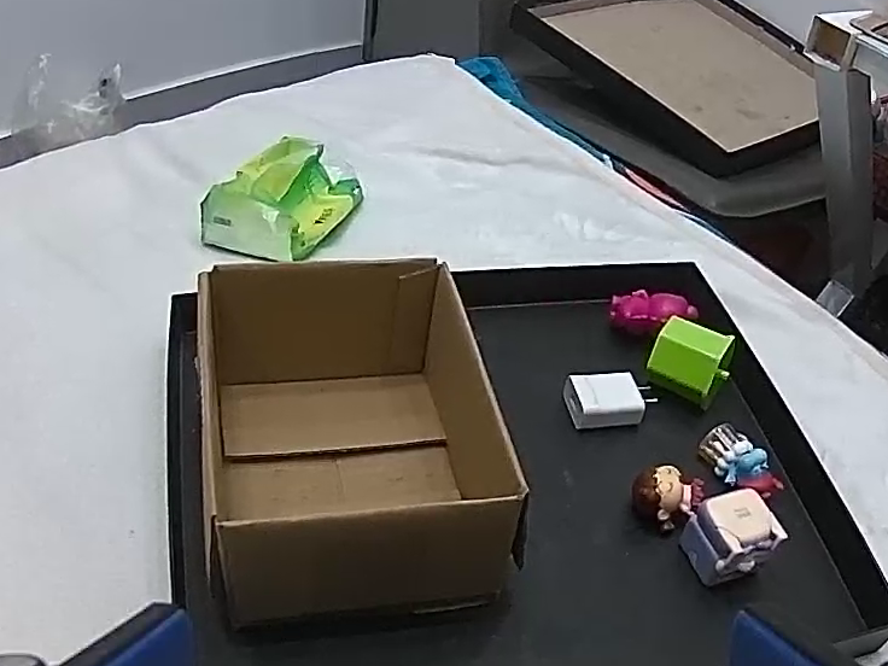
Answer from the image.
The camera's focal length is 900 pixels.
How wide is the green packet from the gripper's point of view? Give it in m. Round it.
approximately 0.09 m
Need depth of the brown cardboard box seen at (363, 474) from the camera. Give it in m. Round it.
approximately 0.53 m
